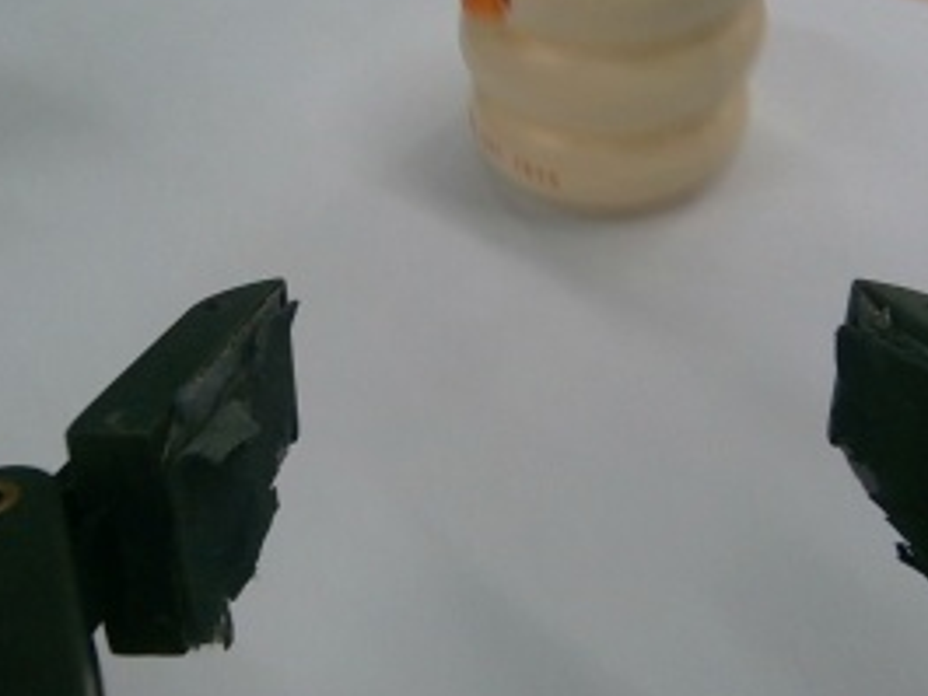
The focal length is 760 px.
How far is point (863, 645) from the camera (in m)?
0.17
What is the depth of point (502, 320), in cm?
24.4
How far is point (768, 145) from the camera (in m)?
0.29
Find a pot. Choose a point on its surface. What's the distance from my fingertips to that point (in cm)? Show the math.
Where the fingertips would meet: pixel (552, 337), depth ~ 11.2 cm
Pot: pixel (611, 40), depth ~ 21.3 cm
Forward = object depth - fingertip depth = 21.3 - 11.2 = 10.1 cm
Right of the fingertips ~ 2.4 cm
Down from the fingertips ~ -7.7 cm
Straight-line distance = sqrt(forward**2 + right**2 + down**2) = sqrt(10.1**2 + 2.4**2 + (-7.7)**2) = 12.9 cm
